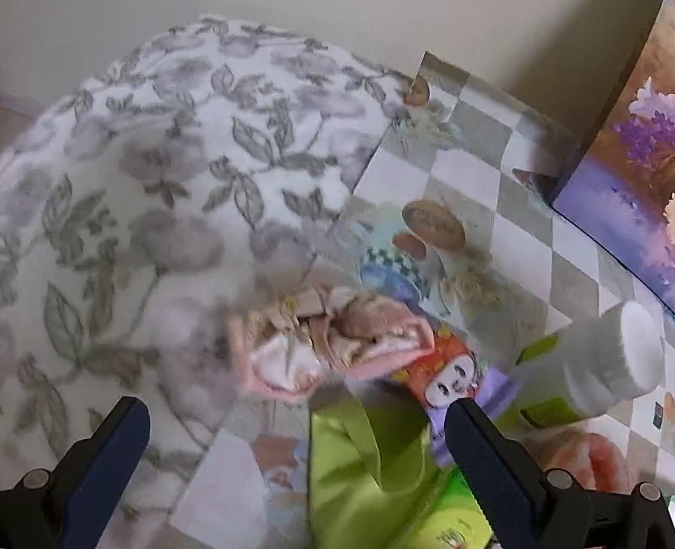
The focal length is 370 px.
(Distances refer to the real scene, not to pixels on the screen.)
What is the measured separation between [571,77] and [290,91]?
322mm

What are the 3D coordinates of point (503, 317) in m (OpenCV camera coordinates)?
(0.124, 0.030, 0.255)

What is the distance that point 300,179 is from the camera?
10.74 inches

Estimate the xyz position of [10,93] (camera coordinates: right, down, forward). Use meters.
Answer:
(-0.960, -0.584, 0.695)

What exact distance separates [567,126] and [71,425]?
564mm

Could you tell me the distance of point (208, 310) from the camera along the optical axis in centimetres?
21.0

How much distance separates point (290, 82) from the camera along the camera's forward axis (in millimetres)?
334

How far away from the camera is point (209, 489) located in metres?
0.162

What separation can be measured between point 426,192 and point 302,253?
122 millimetres

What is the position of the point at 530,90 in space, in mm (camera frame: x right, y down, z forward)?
(236, -221, 363)

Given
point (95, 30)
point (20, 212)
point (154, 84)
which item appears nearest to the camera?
point (20, 212)

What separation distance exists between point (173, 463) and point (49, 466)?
3.07 inches

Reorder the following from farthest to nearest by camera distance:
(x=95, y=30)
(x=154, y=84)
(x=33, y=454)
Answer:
1. (x=95, y=30)
2. (x=154, y=84)
3. (x=33, y=454)

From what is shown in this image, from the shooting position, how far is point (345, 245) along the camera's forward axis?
0.252 metres

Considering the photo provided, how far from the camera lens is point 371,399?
0.204m

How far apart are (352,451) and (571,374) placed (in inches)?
5.00

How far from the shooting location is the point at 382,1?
34.3 cm

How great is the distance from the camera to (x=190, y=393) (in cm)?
18.4

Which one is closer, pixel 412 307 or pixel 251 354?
pixel 251 354

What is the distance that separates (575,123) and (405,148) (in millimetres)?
256

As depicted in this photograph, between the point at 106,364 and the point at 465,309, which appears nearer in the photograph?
the point at 106,364

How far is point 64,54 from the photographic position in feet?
1.766

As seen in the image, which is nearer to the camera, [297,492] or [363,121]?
[297,492]
